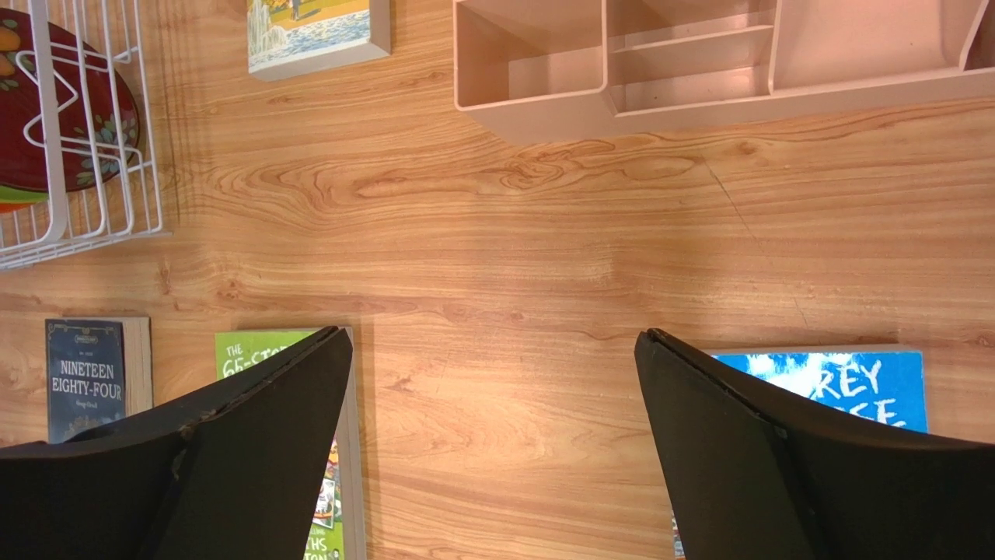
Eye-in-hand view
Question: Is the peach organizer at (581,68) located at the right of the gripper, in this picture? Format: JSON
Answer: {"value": true}

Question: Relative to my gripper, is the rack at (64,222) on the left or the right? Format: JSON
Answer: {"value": "left"}

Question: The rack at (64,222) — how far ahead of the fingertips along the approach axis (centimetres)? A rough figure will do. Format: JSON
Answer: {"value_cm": 19}

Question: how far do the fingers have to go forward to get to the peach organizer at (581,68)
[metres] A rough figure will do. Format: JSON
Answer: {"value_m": 0.24}

